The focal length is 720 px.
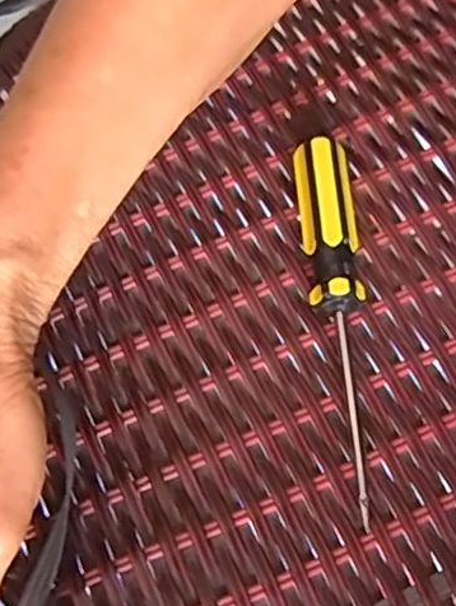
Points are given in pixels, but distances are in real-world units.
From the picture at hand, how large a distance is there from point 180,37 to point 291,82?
0.343ft

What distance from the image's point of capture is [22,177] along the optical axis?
0.198 metres

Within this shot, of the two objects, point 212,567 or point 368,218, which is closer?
point 212,567

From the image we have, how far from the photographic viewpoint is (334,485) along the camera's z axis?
0.763 feet

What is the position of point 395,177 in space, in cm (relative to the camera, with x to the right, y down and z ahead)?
(6.7, -4.9, 28.7)

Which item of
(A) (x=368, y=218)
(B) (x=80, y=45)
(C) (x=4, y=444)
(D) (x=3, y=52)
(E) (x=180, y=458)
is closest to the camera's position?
(C) (x=4, y=444)

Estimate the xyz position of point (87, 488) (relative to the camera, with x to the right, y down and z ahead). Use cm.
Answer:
(-4.7, 6.2, 24.1)

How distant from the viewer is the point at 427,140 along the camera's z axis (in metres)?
0.295

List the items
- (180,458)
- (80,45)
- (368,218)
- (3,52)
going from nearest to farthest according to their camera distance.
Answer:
(80,45)
(180,458)
(368,218)
(3,52)

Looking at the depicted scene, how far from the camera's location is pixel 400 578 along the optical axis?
0.707 feet

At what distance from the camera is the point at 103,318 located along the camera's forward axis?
27.3 centimetres

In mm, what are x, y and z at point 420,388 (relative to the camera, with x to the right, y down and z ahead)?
(68, 30, 246)

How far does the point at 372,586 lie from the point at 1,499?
0.372 feet

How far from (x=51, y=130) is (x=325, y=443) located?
0.423ft

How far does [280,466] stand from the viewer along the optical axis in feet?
0.784

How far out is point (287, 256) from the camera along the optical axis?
0.278 meters

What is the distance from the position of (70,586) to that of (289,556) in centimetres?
6.9

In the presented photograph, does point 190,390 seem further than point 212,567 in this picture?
Yes

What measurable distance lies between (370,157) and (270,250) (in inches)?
2.24

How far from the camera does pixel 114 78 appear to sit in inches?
8.15

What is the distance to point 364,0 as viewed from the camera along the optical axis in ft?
1.081

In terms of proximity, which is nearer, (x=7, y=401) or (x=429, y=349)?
(x=7, y=401)
